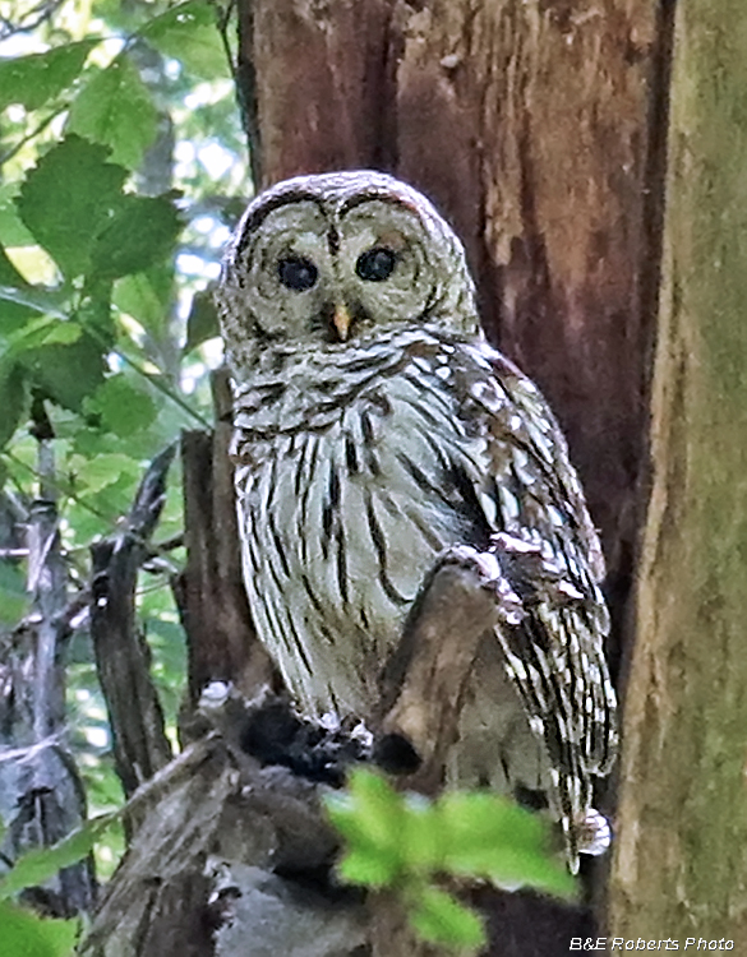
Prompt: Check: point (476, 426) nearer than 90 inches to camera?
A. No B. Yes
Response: B

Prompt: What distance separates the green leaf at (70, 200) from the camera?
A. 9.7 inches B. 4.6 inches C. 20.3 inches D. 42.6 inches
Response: D

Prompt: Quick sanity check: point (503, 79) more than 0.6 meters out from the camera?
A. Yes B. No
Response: A

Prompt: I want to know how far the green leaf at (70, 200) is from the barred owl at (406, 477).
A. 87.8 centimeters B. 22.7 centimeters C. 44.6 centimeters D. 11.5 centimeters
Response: B

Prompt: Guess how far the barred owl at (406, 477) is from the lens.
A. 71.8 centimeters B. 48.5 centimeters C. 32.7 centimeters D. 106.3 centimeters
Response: D

